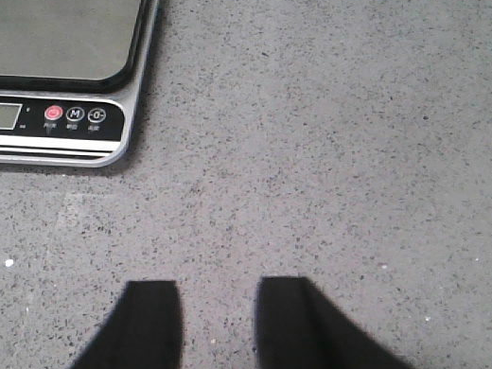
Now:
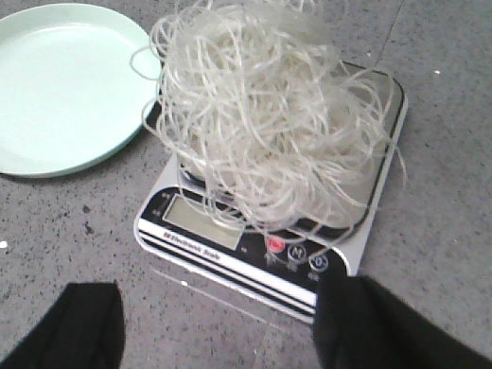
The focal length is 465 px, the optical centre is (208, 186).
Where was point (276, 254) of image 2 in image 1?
[55, 121]
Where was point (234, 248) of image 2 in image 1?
[12, 128]
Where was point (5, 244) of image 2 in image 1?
out of view
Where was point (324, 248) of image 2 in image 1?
[100, 104]
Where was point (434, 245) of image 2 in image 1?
[209, 83]
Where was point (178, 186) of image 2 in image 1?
out of view
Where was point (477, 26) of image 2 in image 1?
out of view
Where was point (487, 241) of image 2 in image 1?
[253, 67]
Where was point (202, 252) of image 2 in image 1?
out of view
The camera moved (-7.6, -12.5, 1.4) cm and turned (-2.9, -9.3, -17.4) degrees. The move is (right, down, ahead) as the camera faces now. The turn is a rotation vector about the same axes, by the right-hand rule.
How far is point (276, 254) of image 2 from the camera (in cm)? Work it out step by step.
Match in image 1: (55, 121)
Lens distortion: small
Without the rotation = (55, 121) rotated by (2.9, 9.3, 17.4) degrees = (162, 69)
Shift in y = 69 − 254 = -185 px
Pixels from centre = 69 − 186 = -117 px
Depth = (focal length × move down − pixels from centre × move ahead) / shift = (465 × (-12.5) − (-117) × 1.4) / (-185) = (-5812.5 − (-163.8)) / (-185) = -5648.7 / (-185) = 30.5 cm
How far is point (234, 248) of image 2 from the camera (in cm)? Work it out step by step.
Match in image 1: (12, 128)
Lens distortion: small
Without the rotation = (12, 128) rotated by (2.9, 9.3, 17.4) degrees = (122, 65)
Shift in y = 65 − 248 = -183 px
Pixels from centre = 65 − 186 = -121 px
Depth = (focal length × move down − pixels from centre × move ahead) / shift = (465 × (-12.5) − (-121) × 1.4) / (-183) = (-5812.5 − (-169.4)) / (-183) = -5643.1 / (-183) = 30.8 cm
